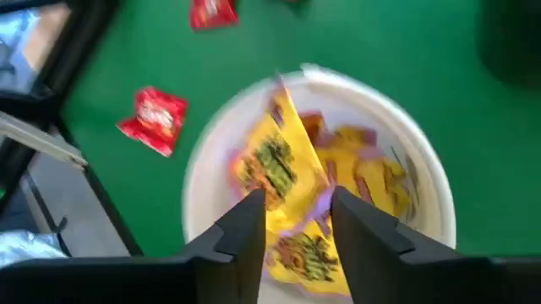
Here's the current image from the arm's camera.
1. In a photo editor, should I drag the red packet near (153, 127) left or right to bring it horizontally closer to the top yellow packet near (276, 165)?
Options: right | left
right
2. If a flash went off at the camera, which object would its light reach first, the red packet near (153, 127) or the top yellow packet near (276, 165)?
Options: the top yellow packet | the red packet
the top yellow packet
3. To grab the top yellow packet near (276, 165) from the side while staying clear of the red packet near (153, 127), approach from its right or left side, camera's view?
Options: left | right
right
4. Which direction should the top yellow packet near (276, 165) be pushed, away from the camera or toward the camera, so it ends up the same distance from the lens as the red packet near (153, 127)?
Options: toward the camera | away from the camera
away from the camera
